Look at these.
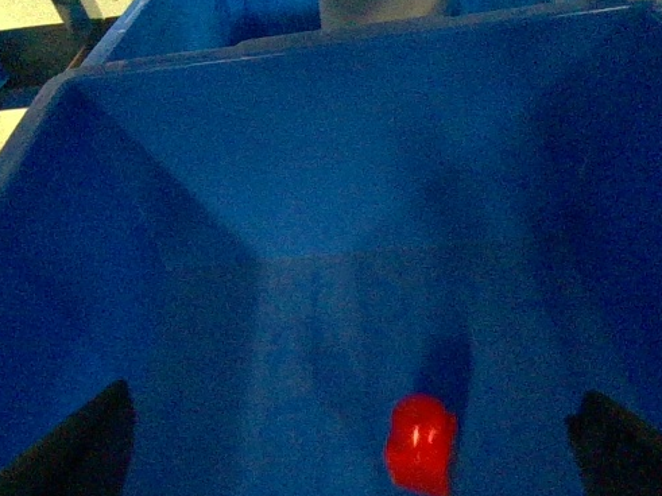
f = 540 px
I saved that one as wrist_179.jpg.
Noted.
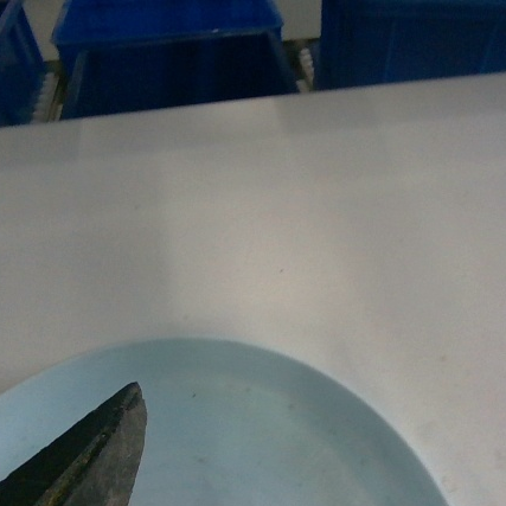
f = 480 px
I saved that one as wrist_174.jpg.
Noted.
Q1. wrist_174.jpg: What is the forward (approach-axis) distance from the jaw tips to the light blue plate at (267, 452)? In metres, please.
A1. roughly 0.037 m

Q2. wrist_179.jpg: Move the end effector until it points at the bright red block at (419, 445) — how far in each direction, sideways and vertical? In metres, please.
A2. right: 0.046 m, then down: 0.137 m

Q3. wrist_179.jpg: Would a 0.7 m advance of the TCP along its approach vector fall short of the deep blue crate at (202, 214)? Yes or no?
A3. no

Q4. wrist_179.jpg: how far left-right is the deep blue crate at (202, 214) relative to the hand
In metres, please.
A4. left: 0.090 m

